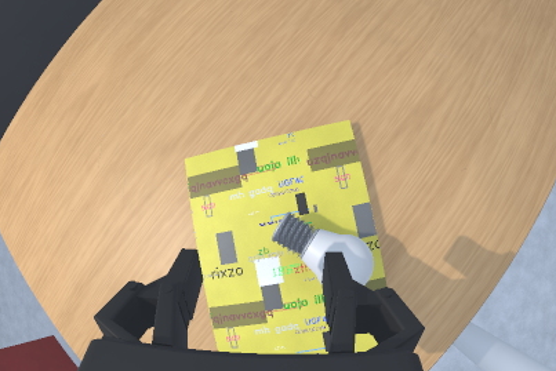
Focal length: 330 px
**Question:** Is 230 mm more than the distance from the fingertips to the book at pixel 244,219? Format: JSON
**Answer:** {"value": true}

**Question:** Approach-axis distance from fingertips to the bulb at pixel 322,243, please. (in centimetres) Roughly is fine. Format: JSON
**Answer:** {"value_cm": 6}

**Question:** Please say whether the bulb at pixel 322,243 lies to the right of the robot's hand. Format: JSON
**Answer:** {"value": true}

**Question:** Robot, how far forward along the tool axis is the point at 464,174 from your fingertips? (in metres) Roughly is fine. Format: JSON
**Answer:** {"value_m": 0.12}

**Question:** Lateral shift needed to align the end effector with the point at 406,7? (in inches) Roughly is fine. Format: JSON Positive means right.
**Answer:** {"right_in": 5}

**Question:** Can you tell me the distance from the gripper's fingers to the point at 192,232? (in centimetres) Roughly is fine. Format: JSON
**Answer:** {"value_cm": 15}

